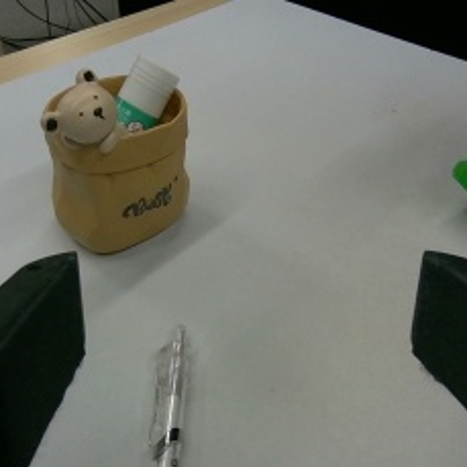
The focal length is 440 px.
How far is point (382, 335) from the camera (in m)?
0.238
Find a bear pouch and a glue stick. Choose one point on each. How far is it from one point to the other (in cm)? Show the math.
Bear pouch: at (123, 188), depth ≈ 23.7 cm
Glue stick: at (149, 84), depth ≈ 23.8 cm
Difference across the image ≈ 5.8 cm
Depth difference = 23.8 − 23.7 = 0.1 cm
Distance = √(difference across the image² + depth difference²) = √(5.8² + 0.1²) = 5.8 cm
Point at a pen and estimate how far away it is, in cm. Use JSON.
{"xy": [168, 433], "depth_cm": 19.1}
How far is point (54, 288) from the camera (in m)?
0.082
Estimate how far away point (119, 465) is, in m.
0.187
